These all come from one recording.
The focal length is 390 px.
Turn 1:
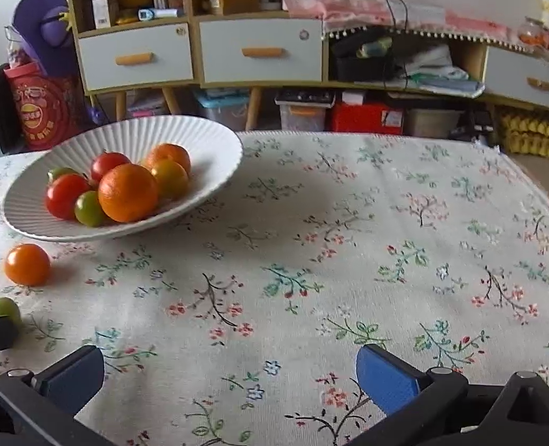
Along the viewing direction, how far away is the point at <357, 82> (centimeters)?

The camera is 115.3 cm from the point at <357, 82>.

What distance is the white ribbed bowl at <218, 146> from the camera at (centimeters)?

34.6 cm, roughly.

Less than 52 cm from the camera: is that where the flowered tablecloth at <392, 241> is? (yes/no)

yes

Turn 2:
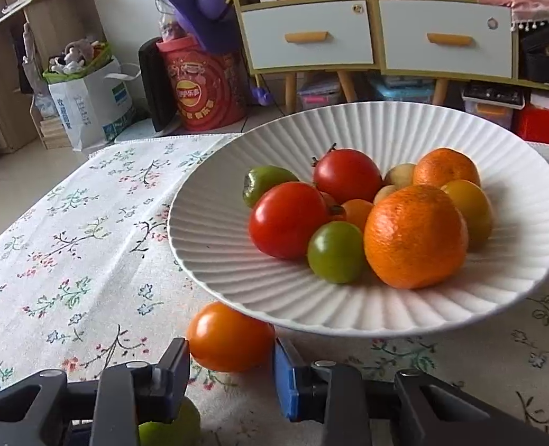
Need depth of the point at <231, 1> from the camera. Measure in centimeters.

It's about 108.4 cm away.

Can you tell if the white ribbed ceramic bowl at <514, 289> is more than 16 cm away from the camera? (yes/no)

no

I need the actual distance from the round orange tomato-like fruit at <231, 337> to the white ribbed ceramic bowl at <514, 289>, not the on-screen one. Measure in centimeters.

My estimate is 10.4 cm.

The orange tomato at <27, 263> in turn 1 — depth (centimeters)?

Around 24.2 cm.

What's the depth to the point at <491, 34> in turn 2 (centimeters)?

I'd estimate 83.1 cm.

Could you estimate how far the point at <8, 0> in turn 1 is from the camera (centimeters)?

Looks like 112.4 cm.

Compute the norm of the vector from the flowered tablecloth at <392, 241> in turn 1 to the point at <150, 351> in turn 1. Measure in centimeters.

roughly 19.1 cm

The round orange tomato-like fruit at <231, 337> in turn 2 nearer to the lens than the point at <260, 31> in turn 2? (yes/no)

yes

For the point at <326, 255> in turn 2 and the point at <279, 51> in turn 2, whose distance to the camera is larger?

The point at <279, 51> in turn 2 is the more distant one.

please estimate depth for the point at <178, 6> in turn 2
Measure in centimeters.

The camera is 107.5 cm from the point at <178, 6> in turn 2.

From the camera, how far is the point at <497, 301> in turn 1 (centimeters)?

23.9 cm, roughly.

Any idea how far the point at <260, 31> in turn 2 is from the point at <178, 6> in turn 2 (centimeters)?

About 28.1 cm apart.

